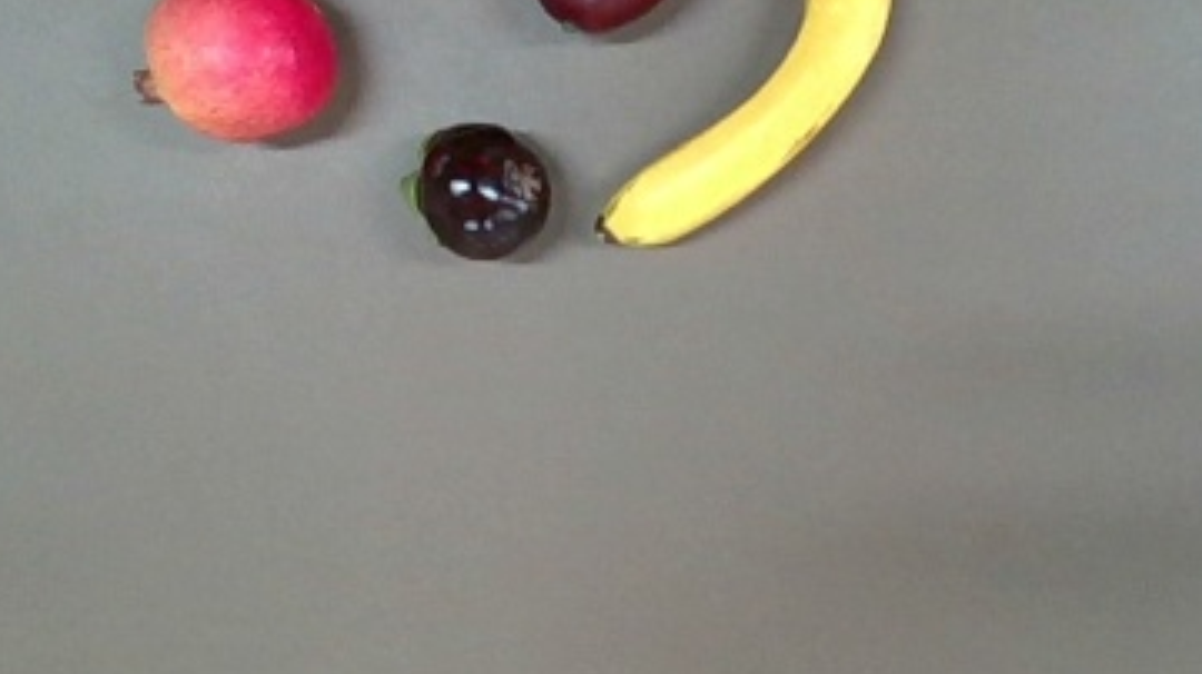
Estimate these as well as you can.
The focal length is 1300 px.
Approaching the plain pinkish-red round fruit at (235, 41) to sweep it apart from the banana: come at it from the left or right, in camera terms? Right
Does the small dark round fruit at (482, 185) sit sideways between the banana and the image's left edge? Yes
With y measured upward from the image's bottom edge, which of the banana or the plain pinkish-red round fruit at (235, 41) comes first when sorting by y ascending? The banana
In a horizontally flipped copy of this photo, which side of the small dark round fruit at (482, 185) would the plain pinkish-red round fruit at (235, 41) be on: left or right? Right
